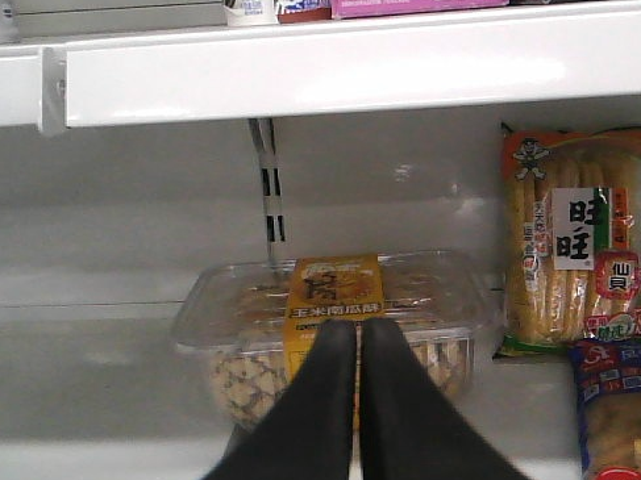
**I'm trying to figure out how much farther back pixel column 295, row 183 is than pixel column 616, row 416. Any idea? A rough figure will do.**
21 centimeters

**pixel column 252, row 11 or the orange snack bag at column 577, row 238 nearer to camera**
pixel column 252, row 11

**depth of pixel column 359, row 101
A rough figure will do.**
23 centimeters

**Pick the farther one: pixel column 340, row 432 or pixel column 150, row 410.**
pixel column 150, row 410

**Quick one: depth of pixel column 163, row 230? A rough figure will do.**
68 centimeters

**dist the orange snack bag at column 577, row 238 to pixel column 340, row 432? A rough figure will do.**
52 centimeters

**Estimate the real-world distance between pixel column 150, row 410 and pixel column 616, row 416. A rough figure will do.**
36 centimeters

